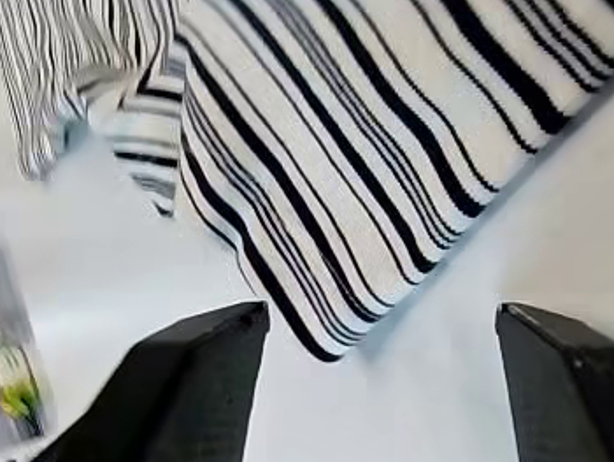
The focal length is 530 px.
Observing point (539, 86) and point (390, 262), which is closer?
point (539, 86)

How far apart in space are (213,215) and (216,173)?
0.49 inches

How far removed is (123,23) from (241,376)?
15.5 cm

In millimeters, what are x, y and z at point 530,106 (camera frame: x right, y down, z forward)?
(34, -19, 80)

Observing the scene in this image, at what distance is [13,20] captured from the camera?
330 millimetres

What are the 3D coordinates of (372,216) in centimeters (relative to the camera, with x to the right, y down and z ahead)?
(1.3, -0.3, 10.7)

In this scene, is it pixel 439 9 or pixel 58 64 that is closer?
pixel 439 9

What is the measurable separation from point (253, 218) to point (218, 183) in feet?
0.049

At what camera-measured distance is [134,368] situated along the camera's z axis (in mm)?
74

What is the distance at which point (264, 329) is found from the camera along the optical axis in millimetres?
96

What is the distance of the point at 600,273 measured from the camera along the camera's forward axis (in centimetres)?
7.8

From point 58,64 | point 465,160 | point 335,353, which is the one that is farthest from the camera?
point 58,64

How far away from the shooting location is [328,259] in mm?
120

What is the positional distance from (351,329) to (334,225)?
24 millimetres

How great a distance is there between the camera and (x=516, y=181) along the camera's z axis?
0.087 metres

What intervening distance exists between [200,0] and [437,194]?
7.2 centimetres

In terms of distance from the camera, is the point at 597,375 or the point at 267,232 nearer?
the point at 597,375

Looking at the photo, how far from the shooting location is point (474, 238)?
0.310 ft

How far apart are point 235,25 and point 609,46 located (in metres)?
0.080

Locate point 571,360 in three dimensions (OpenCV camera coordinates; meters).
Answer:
(0.035, 0.017, 0.066)

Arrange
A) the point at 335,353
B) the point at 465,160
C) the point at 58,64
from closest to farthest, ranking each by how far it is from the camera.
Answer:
the point at 465,160 → the point at 335,353 → the point at 58,64

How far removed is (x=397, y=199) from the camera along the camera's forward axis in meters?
0.102

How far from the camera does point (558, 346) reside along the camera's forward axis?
0.227ft
